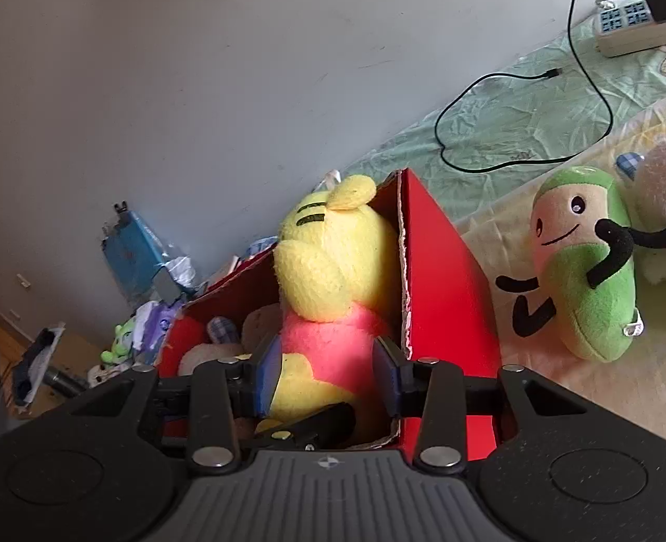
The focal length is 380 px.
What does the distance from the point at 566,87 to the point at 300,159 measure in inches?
19.45

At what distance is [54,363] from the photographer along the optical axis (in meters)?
0.965

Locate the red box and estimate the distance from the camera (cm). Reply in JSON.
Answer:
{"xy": [443, 276], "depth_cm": 21.6}

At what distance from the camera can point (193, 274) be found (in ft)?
3.073

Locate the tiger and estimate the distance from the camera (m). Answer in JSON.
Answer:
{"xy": [329, 286], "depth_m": 0.184}

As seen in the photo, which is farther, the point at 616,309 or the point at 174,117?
the point at 174,117

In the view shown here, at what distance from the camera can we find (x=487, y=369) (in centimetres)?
22.1

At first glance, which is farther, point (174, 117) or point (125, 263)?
point (125, 263)

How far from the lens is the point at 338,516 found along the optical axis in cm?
4.6

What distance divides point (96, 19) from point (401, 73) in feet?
1.987

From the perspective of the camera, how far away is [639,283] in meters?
0.201

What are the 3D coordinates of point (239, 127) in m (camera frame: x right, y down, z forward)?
(-0.179, -0.272, 0.694)

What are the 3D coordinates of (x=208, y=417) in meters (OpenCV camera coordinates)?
(-0.024, 0.029, 0.070)

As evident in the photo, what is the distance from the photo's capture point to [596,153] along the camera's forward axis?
0.286 m

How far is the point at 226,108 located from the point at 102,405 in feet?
2.290

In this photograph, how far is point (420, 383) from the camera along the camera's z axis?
0.099 m

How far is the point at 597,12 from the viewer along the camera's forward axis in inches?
15.92

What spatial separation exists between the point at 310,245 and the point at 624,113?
0.348m

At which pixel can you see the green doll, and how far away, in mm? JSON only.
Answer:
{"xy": [584, 276], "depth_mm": 179}

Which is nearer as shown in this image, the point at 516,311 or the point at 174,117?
the point at 516,311
